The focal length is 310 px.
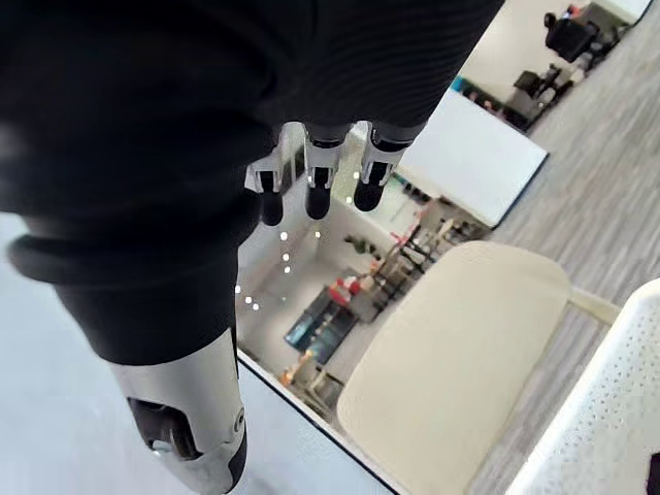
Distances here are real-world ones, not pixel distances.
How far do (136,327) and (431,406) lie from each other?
1.369ft

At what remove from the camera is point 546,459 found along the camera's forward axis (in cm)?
30.6

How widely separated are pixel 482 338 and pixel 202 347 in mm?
443

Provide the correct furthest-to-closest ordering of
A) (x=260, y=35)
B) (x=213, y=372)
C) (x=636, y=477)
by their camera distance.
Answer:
(x=636, y=477) → (x=213, y=372) → (x=260, y=35)

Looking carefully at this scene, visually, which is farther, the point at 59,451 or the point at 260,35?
the point at 59,451

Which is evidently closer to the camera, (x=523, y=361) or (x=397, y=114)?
(x=397, y=114)

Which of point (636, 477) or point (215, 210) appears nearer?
point (215, 210)

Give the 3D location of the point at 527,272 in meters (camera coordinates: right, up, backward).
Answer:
(0.290, -0.017, -0.445)

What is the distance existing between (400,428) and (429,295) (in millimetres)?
191

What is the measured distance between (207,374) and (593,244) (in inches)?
78.86

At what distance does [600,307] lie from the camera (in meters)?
0.421

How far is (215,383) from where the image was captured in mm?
71

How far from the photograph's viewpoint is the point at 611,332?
1.118 ft

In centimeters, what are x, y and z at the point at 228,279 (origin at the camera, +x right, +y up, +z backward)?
(-1.9, -0.4, -6.4)

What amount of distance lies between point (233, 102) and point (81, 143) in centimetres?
2.0

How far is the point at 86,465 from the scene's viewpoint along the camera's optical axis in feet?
1.568

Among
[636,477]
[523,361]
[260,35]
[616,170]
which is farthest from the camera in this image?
[616,170]

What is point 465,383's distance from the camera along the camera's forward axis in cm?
40.3

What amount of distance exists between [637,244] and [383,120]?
1.714 metres

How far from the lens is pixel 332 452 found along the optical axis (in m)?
0.485

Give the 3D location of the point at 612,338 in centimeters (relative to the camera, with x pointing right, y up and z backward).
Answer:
(31.0, -8.4, -33.4)

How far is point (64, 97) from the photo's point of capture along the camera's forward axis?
0.036 metres

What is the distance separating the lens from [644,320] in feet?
1.092
